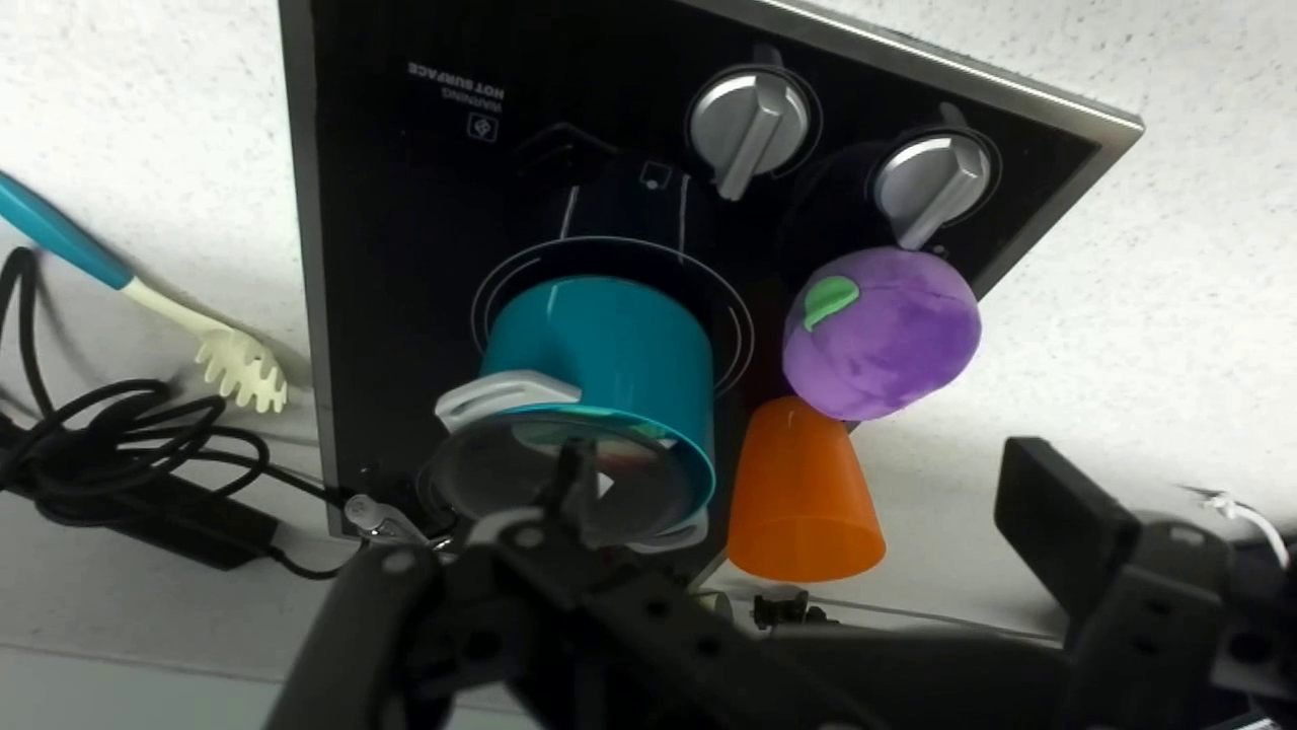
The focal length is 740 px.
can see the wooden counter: N
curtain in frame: N
